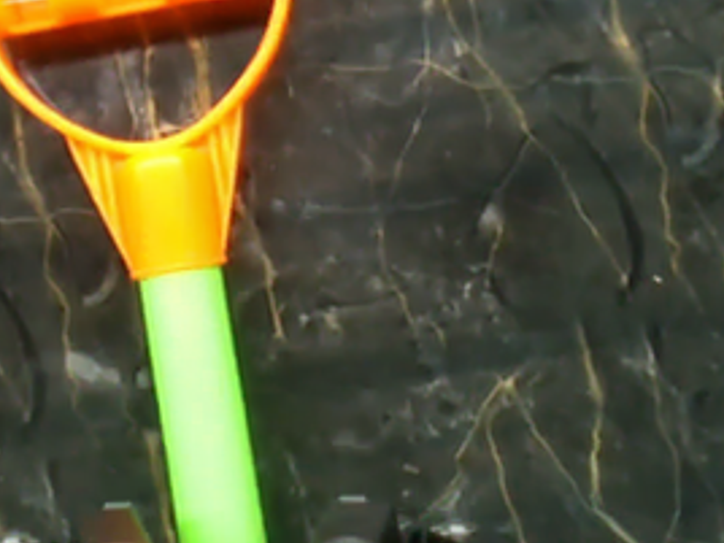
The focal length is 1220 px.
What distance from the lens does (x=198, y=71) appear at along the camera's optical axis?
0.951ft

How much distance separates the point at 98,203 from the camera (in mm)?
278

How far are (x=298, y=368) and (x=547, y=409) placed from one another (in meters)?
0.059

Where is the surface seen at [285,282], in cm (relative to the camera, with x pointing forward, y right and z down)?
(29.3, -1.8, 0.3)

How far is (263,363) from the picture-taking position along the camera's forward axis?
0.293 metres

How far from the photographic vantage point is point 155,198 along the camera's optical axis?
27.2 cm

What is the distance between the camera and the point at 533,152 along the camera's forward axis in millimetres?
295

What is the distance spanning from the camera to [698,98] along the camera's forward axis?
29.6 centimetres

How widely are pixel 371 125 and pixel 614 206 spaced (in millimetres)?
61

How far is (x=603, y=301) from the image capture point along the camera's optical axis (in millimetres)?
296

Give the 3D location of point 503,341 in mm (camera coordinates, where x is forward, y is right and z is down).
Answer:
(295, 33, 16)

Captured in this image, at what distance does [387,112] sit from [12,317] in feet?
0.339

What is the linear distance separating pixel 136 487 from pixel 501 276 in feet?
0.330

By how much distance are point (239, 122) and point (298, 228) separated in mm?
30

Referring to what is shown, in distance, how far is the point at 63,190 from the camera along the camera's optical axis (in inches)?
11.39

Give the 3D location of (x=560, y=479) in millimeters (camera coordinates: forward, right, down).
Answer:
(297, 46, 48)

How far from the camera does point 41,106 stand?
0.274 m

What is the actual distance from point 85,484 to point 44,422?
18 mm
